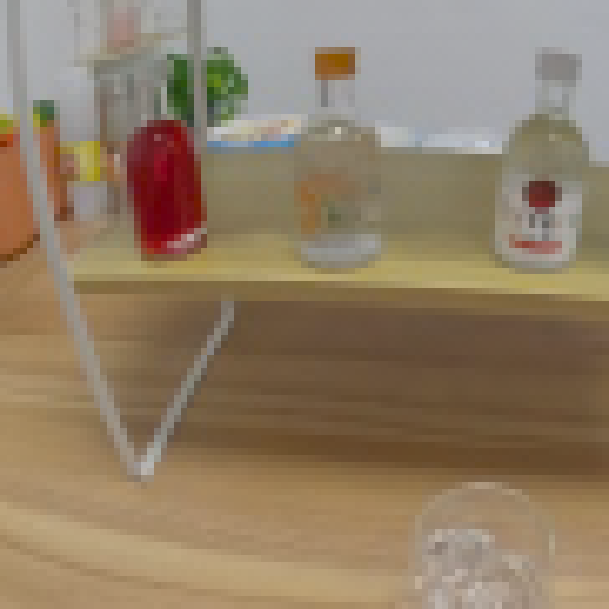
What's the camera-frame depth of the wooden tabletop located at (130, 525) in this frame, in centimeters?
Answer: about 35.2 cm
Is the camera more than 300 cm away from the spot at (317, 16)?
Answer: no
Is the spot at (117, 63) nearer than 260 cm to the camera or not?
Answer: yes
